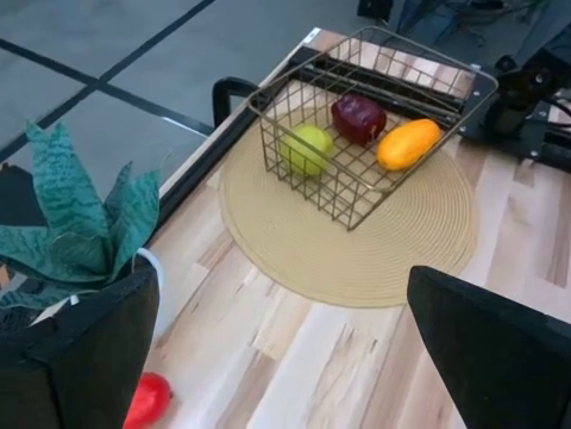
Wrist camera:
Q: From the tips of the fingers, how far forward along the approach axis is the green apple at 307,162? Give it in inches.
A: 17.2 in
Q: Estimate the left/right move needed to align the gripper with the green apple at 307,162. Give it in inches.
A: right 2.8 in
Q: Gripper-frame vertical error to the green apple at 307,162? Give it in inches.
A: down 2.2 in
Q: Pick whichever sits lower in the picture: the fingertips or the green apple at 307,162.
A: the fingertips
